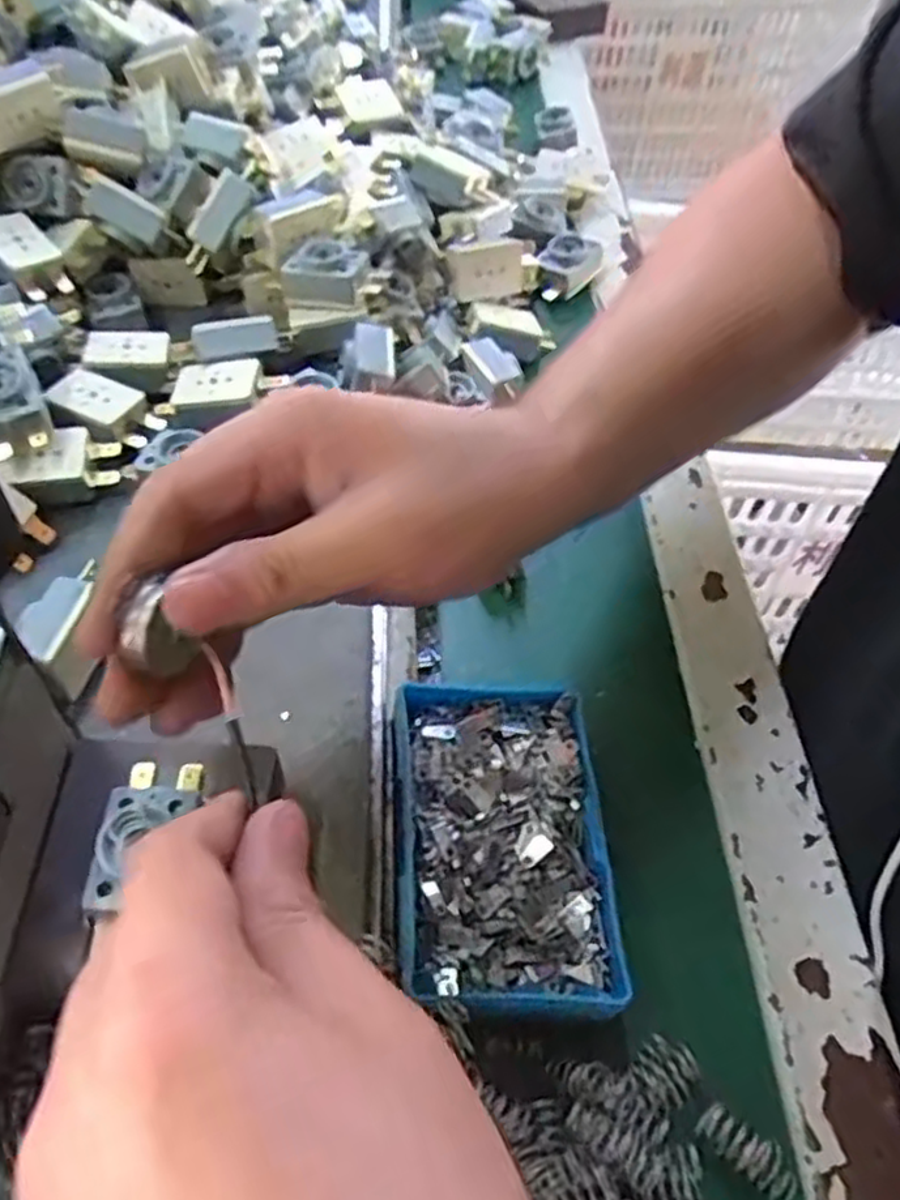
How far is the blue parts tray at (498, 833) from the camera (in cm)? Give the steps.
Endpoints: (511, 690), (511, 1020)
Actual span ~ 11.6 cm
Span in the image = 1020 - 690 = 330 px
Focal length ~ 870 px
Distance from the camera = focal length * actual span / span in the image = 870 * 11.6 / 330 = 30.6 cm
